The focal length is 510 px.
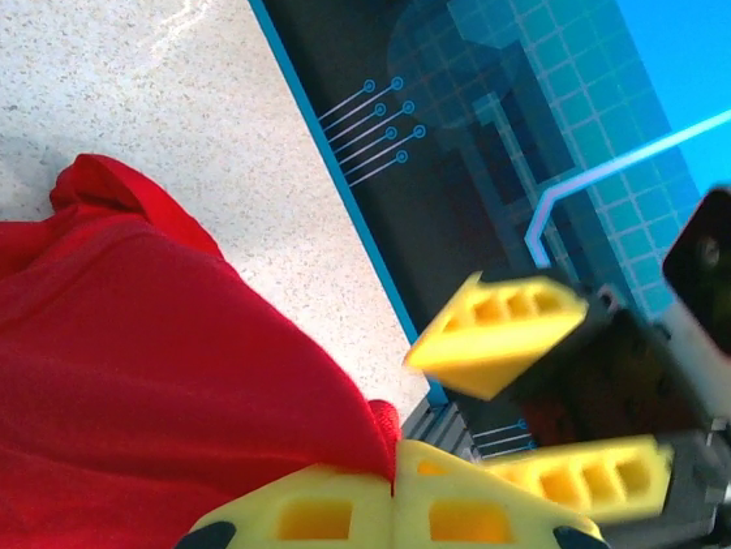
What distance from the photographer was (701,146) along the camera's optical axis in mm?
561

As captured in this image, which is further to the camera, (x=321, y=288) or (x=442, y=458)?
(x=321, y=288)

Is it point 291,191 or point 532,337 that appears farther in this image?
point 291,191

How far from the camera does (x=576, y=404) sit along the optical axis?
7.60 inches

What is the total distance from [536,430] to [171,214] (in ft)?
1.075

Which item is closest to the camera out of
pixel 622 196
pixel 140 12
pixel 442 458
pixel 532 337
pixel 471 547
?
pixel 471 547

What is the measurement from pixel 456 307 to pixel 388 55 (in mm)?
616

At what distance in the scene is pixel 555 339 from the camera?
0.601 feet

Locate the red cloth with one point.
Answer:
(124, 361)

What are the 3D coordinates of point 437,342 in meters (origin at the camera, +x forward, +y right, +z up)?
(0.165, 0.023, -0.022)

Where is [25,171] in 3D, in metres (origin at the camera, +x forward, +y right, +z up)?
(0.370, -0.243, 0.074)

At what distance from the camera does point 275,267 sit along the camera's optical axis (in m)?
0.555

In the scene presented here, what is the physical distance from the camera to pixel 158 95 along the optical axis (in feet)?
1.661

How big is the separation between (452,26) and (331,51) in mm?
183

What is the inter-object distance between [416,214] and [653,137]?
1.036ft

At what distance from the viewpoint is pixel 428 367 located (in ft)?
0.575

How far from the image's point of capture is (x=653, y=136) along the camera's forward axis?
0.581 meters

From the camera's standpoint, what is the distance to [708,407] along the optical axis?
0.157m
